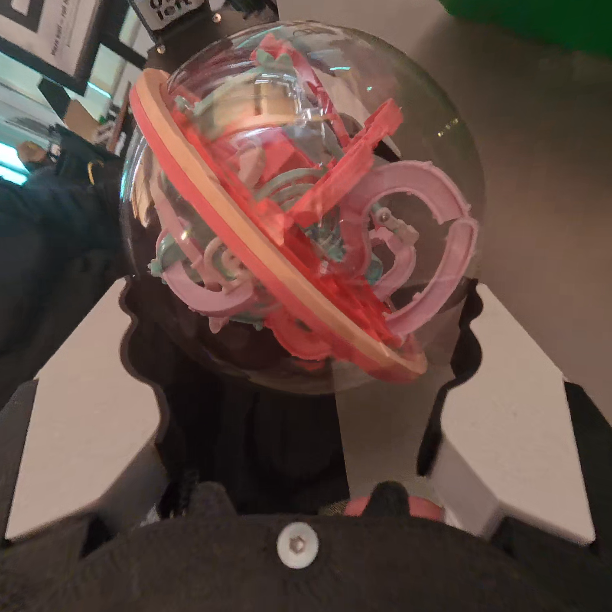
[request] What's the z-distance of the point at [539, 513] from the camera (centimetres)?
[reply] Depth: 5.8cm.
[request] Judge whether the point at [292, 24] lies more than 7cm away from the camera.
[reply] yep
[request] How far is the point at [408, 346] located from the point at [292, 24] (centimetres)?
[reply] I get 11.7cm.
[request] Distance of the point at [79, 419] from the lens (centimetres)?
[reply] The camera is 7.1cm from the point at [79, 419].
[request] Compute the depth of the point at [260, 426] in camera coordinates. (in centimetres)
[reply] About 37.5cm.
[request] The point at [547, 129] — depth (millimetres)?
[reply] 180mm from the camera.
